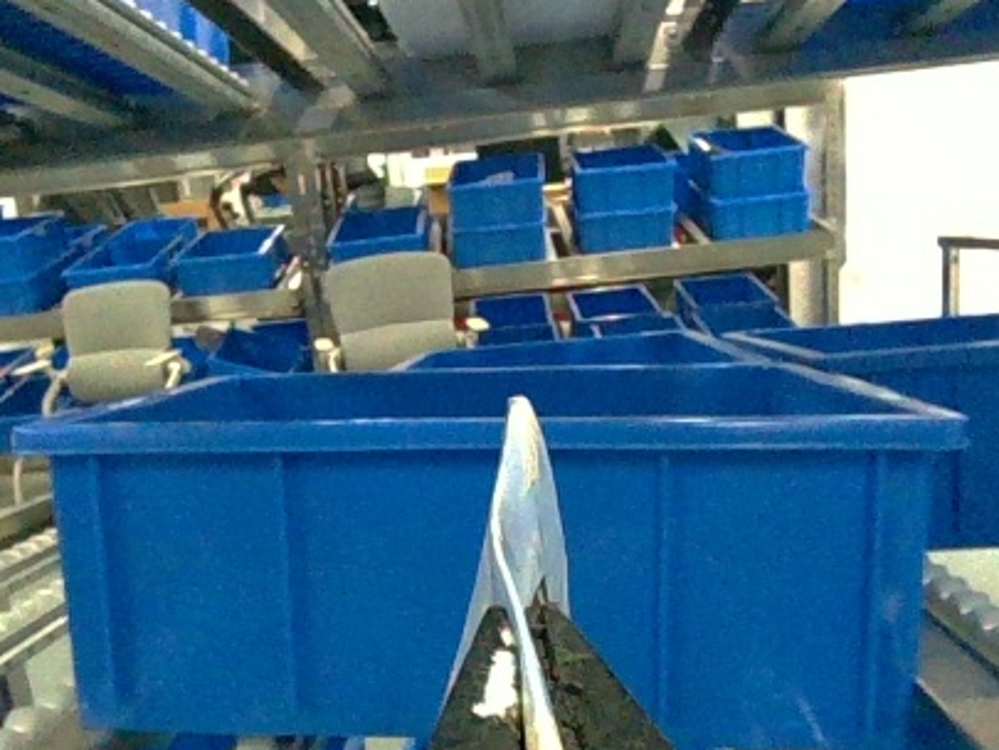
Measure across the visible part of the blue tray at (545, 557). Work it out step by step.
Real size ≈ 43.9 cm
Endpoints: (65, 557), (921, 557)
Size in pixels = 921 - 65 = 856 px
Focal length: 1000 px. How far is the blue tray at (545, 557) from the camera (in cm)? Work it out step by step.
Distance from the camera = focal length · real size / size in pixels = 1000 · 43.9 / 856 = 51.3 cm
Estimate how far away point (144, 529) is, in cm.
52.5
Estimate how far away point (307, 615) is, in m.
0.523
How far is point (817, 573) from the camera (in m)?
0.482
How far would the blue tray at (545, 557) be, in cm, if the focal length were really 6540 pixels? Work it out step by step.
Distance from the camera = focal length · real size / size in pixels = 6540 · 43.9 / 856 = 335.4 cm
